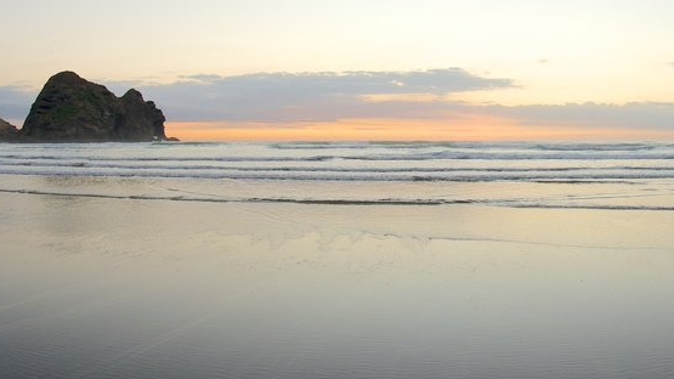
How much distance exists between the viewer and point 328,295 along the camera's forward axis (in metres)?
5.79

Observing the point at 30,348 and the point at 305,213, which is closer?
the point at 30,348

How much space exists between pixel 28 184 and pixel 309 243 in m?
14.1

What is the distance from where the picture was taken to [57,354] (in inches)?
176

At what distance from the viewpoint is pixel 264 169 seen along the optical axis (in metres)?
24.6

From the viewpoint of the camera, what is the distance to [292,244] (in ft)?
28.0

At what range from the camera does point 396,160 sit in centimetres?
3018

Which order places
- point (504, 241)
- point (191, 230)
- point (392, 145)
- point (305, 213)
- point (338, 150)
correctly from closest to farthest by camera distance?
point (504, 241), point (191, 230), point (305, 213), point (338, 150), point (392, 145)

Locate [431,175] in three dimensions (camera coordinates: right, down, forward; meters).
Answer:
(3.25, -0.47, 21.10)

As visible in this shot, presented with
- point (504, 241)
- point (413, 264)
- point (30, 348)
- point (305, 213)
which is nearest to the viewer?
point (30, 348)

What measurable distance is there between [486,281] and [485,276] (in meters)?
0.21

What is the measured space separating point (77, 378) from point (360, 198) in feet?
34.1

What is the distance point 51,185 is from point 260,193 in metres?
7.26

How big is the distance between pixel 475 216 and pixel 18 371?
26.5 feet

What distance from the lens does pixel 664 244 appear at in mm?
7833

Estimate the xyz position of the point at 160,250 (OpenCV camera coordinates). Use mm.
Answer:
(-2166, 760, 8264)

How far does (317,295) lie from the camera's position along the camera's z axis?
579cm

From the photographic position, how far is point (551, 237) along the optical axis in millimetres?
8587

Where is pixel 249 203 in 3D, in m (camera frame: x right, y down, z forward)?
(-1.77, 0.28, 13.50)

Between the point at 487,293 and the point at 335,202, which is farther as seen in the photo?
the point at 335,202

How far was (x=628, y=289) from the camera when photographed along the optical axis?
5.65m

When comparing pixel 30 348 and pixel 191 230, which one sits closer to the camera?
pixel 30 348

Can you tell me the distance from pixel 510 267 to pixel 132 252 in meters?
4.65
